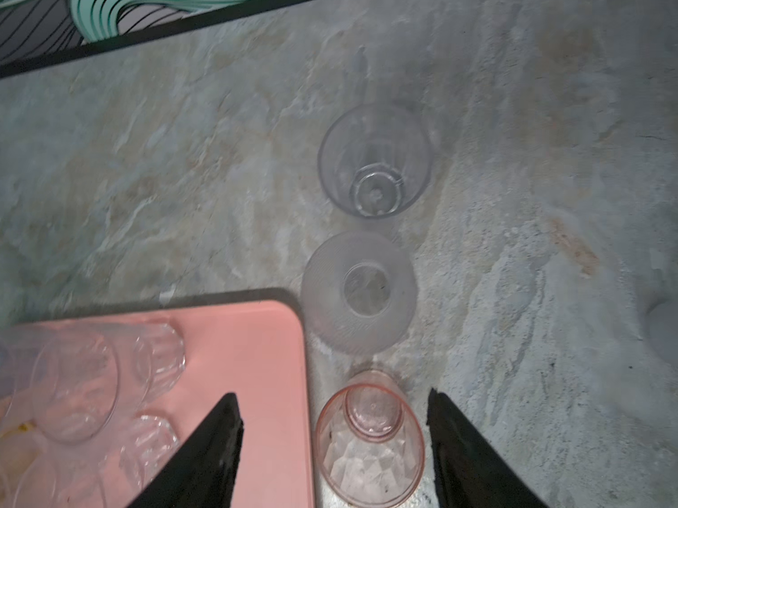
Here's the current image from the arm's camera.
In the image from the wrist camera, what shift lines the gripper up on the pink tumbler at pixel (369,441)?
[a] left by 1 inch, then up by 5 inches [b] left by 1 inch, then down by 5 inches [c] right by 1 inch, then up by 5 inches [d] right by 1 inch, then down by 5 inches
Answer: [d]
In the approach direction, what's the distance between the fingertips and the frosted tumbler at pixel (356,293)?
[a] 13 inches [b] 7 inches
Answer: [b]
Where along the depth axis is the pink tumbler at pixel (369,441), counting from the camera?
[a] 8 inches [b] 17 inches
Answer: [a]
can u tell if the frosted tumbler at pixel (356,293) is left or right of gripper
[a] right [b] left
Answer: [a]
